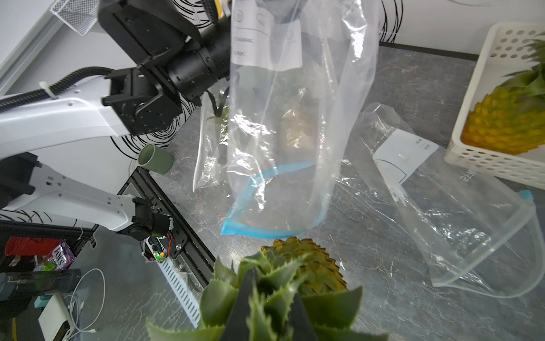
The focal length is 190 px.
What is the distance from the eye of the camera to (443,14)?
0.43m

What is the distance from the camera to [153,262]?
569 millimetres

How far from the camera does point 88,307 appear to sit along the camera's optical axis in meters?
0.60

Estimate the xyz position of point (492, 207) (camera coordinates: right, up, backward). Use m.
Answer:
(0.395, -0.062, -0.332)

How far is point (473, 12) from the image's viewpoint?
398 millimetres

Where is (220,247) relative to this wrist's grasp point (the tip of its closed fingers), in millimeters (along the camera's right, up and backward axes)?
(-126, -142, -411)

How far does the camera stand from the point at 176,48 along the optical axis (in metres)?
0.22

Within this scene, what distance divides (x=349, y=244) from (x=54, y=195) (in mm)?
551

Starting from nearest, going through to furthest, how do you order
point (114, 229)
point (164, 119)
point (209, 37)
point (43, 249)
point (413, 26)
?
point (209, 37), point (164, 119), point (114, 229), point (413, 26), point (43, 249)

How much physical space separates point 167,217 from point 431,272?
2.127ft

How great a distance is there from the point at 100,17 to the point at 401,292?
55.0 cm

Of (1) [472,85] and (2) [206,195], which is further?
(2) [206,195]

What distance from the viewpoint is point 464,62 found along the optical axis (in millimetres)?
430

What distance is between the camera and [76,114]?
231mm

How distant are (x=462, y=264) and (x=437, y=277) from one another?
44 millimetres

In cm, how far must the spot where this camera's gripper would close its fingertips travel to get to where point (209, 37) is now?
25.4

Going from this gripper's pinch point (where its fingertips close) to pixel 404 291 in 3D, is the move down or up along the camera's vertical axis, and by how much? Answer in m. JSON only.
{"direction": "down", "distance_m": 0.152}

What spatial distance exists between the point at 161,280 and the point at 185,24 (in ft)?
1.93

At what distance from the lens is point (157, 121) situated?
0.867ft

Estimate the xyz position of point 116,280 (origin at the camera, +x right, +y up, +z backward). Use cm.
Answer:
(-47.8, -32.7, -60.2)

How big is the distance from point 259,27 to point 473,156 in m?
0.41

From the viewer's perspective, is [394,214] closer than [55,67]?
Yes

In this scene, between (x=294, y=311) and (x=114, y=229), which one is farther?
(x=114, y=229)

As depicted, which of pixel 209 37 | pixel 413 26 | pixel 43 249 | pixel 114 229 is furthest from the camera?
pixel 43 249

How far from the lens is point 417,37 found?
0.49m

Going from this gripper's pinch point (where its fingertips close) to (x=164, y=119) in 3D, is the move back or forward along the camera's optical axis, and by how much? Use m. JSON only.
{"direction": "forward", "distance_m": 0.171}

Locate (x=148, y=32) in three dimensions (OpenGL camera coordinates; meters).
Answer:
(-0.124, 0.134, -0.199)
